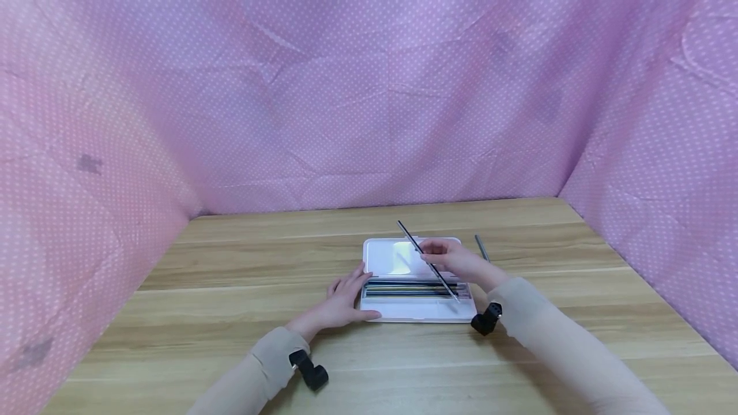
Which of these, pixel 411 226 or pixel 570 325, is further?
pixel 411 226

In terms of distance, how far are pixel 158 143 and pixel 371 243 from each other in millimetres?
550

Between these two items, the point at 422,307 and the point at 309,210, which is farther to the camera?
the point at 309,210

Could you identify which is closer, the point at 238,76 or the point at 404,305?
the point at 404,305

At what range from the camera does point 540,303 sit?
34.5 centimetres

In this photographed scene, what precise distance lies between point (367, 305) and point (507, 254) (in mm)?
317

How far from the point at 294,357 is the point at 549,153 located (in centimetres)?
70.7

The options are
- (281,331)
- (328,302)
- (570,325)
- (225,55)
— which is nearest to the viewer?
(570,325)

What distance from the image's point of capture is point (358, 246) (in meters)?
0.612

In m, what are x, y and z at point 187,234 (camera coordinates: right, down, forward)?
(-0.466, 0.075, 0.673)

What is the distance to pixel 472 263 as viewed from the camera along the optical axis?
40.7cm

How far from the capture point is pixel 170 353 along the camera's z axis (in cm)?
43.7

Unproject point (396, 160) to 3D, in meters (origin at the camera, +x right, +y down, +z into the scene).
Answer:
(0.055, -0.124, 0.625)

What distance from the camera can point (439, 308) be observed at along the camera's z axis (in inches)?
18.71

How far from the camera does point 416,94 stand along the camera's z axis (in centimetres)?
53.1

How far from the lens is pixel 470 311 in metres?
0.468

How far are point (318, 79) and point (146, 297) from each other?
0.601 m

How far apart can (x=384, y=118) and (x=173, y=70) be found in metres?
0.418

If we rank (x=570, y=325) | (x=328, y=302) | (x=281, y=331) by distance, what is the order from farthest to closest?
(x=328, y=302)
(x=281, y=331)
(x=570, y=325)

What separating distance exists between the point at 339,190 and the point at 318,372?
1.446ft

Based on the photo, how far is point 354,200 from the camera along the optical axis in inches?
28.04

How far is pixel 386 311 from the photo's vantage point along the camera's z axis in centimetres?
46.1

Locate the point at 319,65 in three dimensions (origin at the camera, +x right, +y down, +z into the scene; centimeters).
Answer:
(-10.7, -32.1, 54.3)
